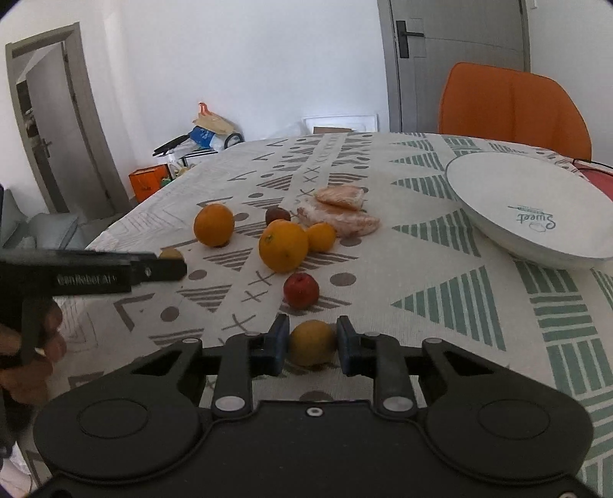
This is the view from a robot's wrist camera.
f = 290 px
Length of the straight line joining the white plate at 541,211 and the small red fruit at 301,289? 26.0 cm
Width of the small red fruit at 301,289 please. 2.4 cm
